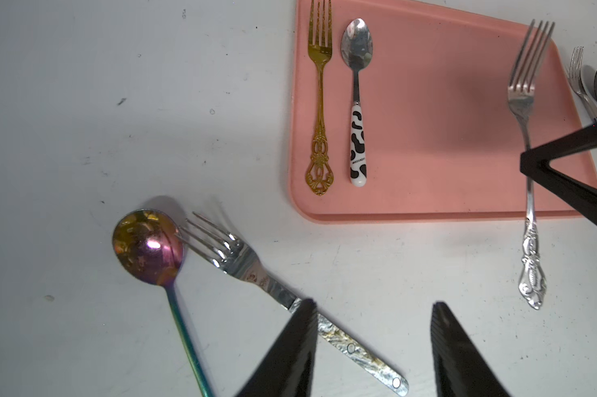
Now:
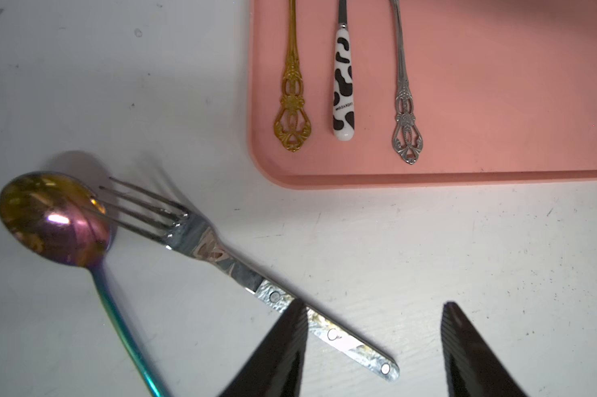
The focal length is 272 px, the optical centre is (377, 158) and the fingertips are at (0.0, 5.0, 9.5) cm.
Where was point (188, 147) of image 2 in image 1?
[242, 193]
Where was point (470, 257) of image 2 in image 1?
[464, 284]
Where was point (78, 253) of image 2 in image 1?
[161, 272]
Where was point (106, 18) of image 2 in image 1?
[191, 102]
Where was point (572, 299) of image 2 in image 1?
[560, 326]
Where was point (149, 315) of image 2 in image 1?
[205, 328]
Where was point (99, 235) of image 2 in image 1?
[177, 258]
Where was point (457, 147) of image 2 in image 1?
[447, 191]
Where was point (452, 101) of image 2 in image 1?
[442, 156]
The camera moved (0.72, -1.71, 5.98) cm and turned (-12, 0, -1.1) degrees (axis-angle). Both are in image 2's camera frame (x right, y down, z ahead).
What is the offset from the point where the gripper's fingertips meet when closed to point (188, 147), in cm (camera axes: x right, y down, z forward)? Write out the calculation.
Match in image 1: (242, 193)
Lens distortion: small
Corrected for the turn = (242, 193) rotated by (12, 0, 1.1) degrees = (242, 133)
Parallax in x = 242 - 188 = 54 px
Pixels from centre = 242 - 377 = -135 px
Depth = (focal length * move right - pixels from centre * move ahead) / parallax = (272 * 0.72 - (-135) * 5.98) / 54 = (195.84 - (-807.3)) / 54 = 1003.14 / 54 = 18.6 cm
Right of the camera = (x - centre x) * depth / focal length = (188 - 377) * 18.6 / 272 = -12.9 cm
Down from the camera = (y - centre y) * depth / focal length = (147 - 158) * 18.6 / 272 = -0.8 cm
From the fingertips = (right, down, depth) - fingertips = (-12.9, -0.8, 18.6) - (0.0, 5.0, 9.5) = (-12.9, -5.8, 9.1) cm
Is that point where the fingertips would close? no
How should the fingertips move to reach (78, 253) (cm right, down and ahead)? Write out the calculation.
Match in image 1: (161, 272)
Lens distortion: small
Corrected for the turn = (161, 272) rotated by (12, 0, 1.1) degrees = (172, 206)
Parallax in x = 172 - 78 = 94 px
Pixels from centre = 172 - 377 = -205 px
Depth = (focal length * move right - pixels from centre * move ahead) / parallax = (272 * 0.72 - (-205) * 5.98) / 94 = (195.84 - (-1225.9)) / 94 = 1421.74 / 94 = 15.1 cm
Right of the camera: about -16.7 cm
Down from the camera: about 5.1 cm
From the fingertips = (right, down, depth) - fingertips = (-16.7, 5.1, 15.1) - (0.0, 5.0, 9.5) = (-16.7, 0.1, 5.6) cm
Is that point where the fingertips would close? no
